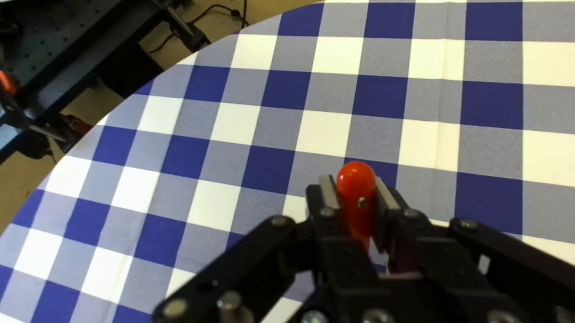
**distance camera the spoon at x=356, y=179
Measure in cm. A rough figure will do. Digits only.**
15

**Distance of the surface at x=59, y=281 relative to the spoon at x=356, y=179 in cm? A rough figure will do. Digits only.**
32

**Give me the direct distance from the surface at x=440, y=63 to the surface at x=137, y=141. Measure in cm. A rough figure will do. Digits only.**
30

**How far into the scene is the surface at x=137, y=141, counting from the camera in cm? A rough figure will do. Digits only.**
34

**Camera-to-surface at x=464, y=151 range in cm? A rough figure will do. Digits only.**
26

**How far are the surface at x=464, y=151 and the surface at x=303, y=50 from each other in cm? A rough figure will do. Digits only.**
17

